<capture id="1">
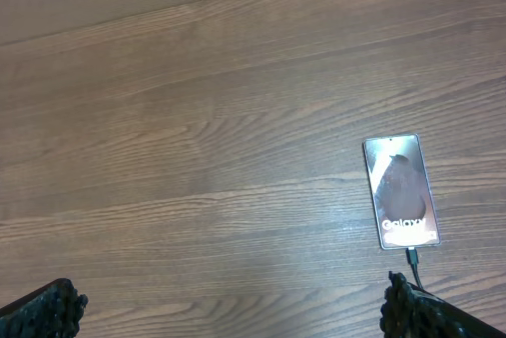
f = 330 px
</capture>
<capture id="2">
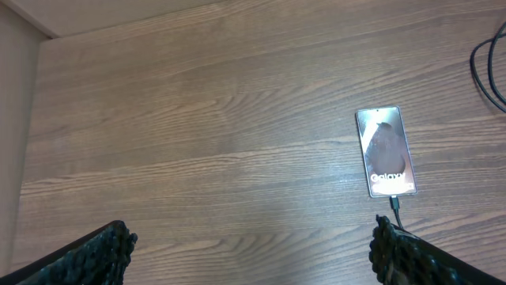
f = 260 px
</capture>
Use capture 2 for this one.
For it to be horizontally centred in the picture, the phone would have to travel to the left.
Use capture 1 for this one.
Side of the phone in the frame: right.
